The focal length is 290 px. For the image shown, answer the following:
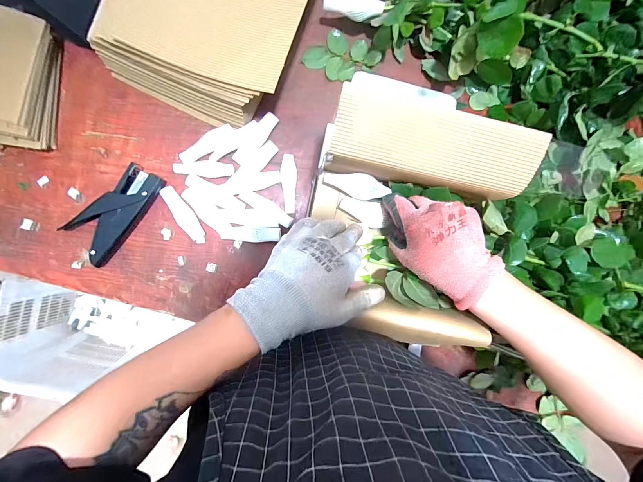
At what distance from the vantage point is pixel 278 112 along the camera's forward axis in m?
0.46

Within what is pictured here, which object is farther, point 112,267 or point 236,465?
point 112,267

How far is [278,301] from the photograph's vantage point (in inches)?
9.57

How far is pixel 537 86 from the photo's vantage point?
44.5 cm

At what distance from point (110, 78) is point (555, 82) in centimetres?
65.6

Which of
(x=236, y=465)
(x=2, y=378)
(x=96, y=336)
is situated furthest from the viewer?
(x=96, y=336)

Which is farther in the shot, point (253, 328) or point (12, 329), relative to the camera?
point (12, 329)

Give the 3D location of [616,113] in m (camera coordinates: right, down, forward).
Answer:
(0.507, -0.220, 0.501)

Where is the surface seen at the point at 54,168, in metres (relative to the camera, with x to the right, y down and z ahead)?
(-0.393, -0.106, 0.429)

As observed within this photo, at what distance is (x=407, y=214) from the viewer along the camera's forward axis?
299 millimetres

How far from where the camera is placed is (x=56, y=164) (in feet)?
1.41

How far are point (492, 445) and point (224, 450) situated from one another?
0.16 meters

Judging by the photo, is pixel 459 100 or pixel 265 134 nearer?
pixel 265 134

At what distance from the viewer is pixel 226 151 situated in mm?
443

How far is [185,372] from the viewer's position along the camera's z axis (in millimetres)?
229

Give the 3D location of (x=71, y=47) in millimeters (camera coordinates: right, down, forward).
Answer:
(-362, -280, 422)

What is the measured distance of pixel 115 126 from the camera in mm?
437

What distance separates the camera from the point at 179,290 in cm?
44.9

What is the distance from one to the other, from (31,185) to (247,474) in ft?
1.70

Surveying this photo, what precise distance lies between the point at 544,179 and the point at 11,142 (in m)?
0.82

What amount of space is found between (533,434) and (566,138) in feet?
1.65

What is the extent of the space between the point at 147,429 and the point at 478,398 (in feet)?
0.90

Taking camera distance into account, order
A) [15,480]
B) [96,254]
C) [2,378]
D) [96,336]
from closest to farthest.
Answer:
[15,480]
[96,254]
[2,378]
[96,336]
